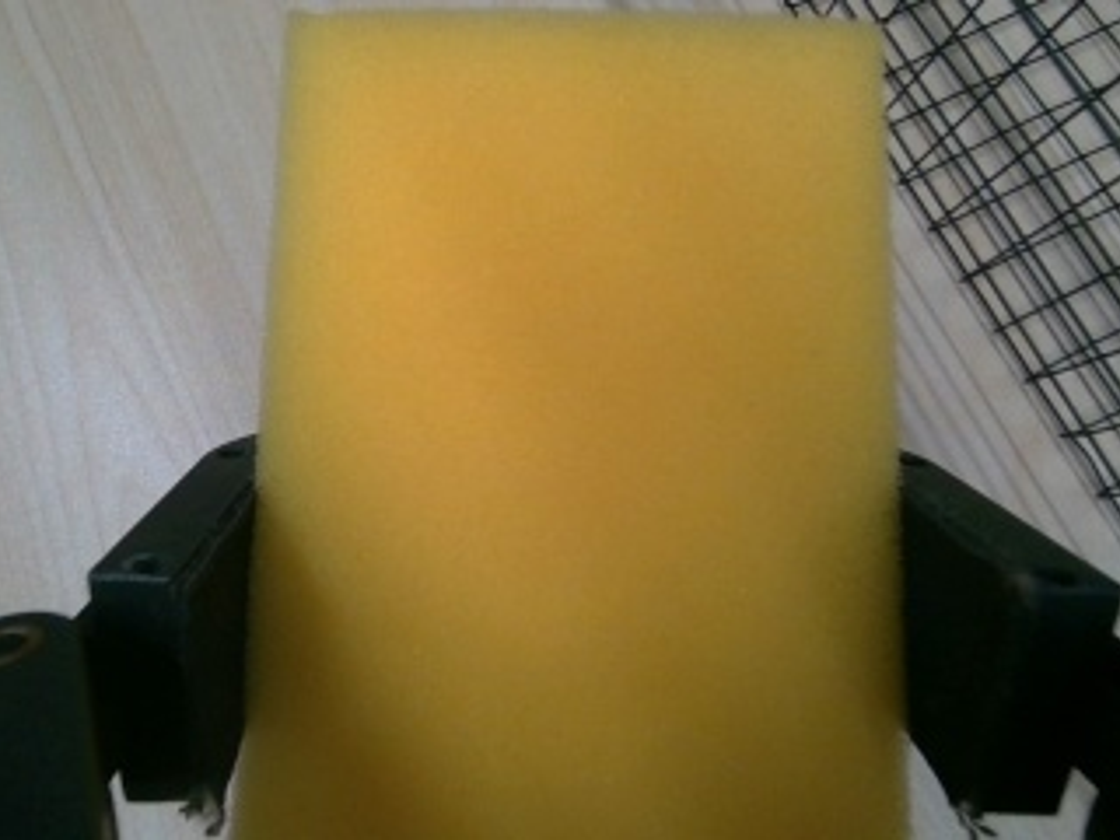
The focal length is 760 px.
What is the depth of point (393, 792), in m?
0.075
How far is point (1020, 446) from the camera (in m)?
0.161
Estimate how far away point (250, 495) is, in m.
0.080
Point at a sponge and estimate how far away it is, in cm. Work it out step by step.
Position in the image: (582, 435)
Endpoints: (264, 427), (894, 427)
Apparent size = 894 - 264 = 630 px
Real size: about 6.5 cm
Distance from the camera = focal length * real size / apparent size = 760 * 6.5 / 630 = 7.8 cm
